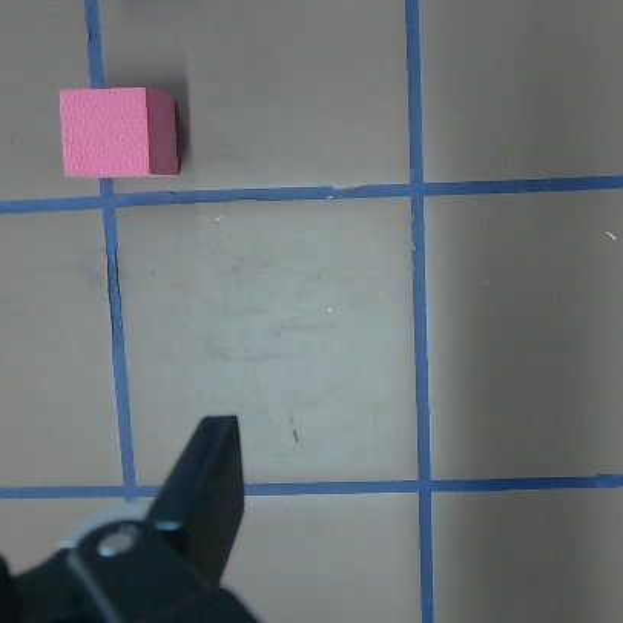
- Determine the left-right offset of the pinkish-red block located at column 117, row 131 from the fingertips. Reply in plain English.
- Laterally, the pinkish-red block located at column 117, row 131 lies away from the gripper tips by 214 mm to the left.
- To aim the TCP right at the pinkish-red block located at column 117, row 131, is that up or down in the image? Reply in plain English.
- For the fingers to point right at the pinkish-red block located at column 117, row 131, the wrist-cam view says move up.
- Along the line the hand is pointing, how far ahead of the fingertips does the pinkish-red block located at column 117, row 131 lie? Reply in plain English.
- Projected onto the approach axis, the distance from the fingertips to the pinkish-red block located at column 117, row 131 comes to 341 mm.
